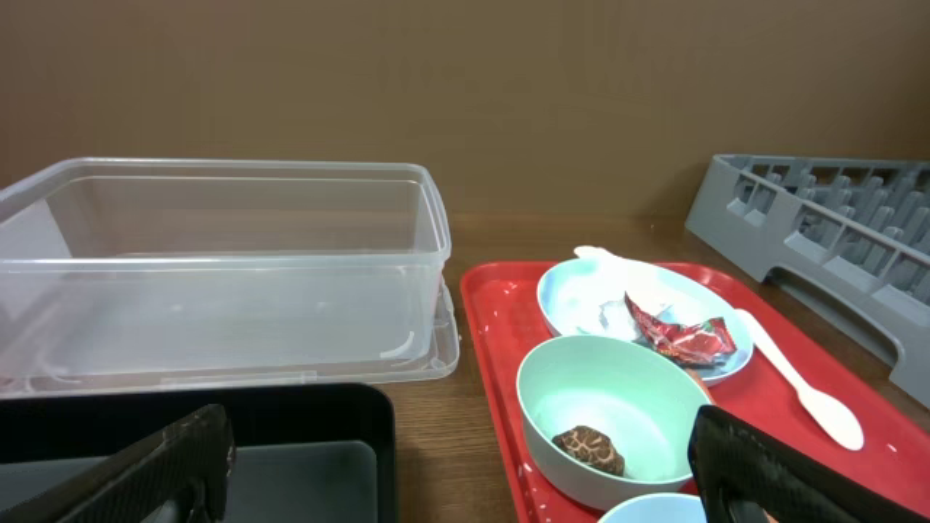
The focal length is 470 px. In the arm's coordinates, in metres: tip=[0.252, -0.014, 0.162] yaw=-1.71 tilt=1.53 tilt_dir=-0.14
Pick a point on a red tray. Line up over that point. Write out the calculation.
Red tray: pixel (890, 465)
Going straight down, the gripper lands: below the picture
Error right in the picture ≈ 0.299 m
Error up in the picture ≈ 0.143 m
Picture right, in the arm's axes = (cos(yaw), sin(yaw)) = (cos(-1.71), sin(-1.71)) = (-0.139, -0.990)
Picture up, in the arm's axes = (-sin(yaw), cos(yaw)) = (0.990, -0.139)
Move = error right × picture right + error up × picture up = 0.299 × (-0.139, -0.990) + 0.143 × (0.990, -0.139) = (0.100, -0.316) m
New position = tip + move = (0.252, -0.014) + (0.100, -0.316) = (0.352, -0.330) m
Distance to move = √(0.100² + (-0.316)²) = 0.331 m
Already lined up (within 0.02 m)? 0.331 ≥ 0.02, so no
